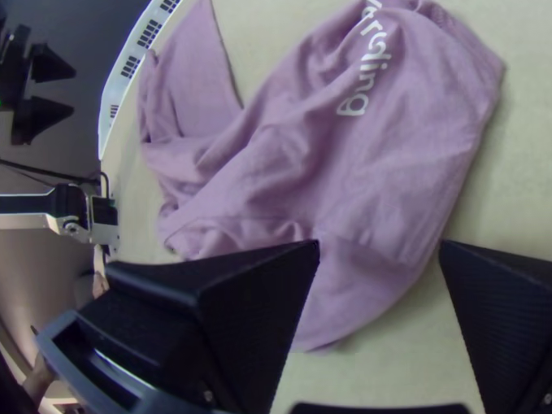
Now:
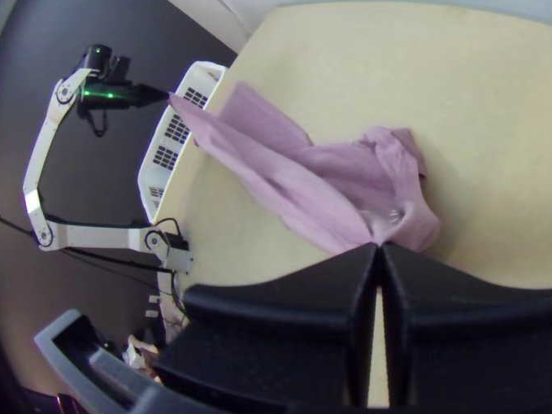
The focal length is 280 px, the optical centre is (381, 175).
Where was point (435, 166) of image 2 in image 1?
hidden
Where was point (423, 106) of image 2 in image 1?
[508, 173]
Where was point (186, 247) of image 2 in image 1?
[114, 219]
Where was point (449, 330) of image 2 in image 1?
on the gripper
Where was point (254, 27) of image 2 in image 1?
out of view
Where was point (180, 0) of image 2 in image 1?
out of view
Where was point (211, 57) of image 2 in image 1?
out of view
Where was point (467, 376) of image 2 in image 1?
on the gripper
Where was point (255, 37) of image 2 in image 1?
out of view
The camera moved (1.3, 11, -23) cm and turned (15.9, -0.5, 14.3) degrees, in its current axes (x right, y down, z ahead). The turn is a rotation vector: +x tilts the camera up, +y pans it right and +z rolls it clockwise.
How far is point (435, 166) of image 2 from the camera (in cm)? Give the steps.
Match in image 1: hidden, so can't triangulate
Depth ≈ 32.9 cm
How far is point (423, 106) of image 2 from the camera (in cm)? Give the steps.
Match in image 1: (508, 173)
Lens distortion: too large to triangulate
Depth ≈ 36.1 cm
